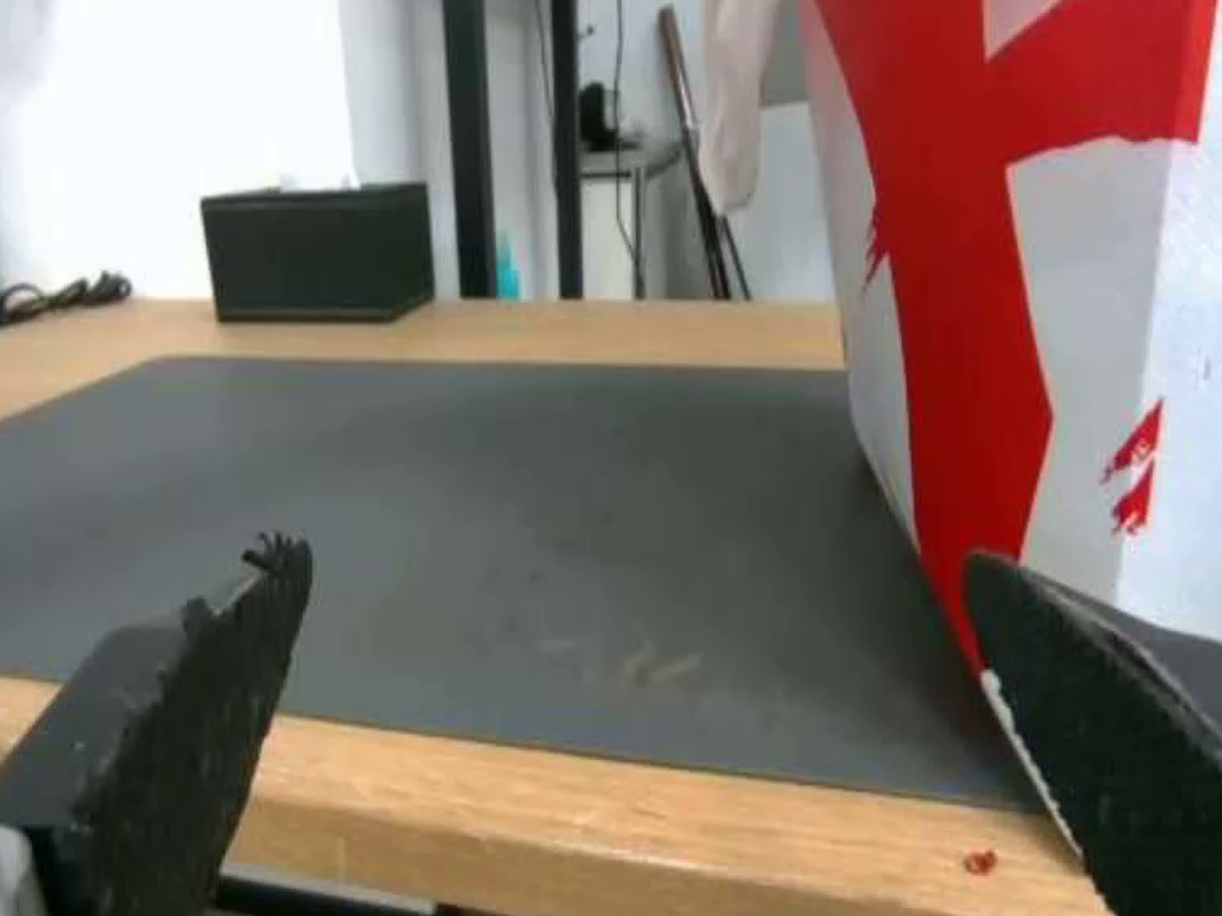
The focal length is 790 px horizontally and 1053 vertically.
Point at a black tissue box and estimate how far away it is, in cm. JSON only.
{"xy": [316, 250], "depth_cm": 79.0}
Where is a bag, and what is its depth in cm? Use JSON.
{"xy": [1026, 259], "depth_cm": 19.9}
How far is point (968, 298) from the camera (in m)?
0.221
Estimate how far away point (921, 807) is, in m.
0.240
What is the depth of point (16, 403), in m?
0.615
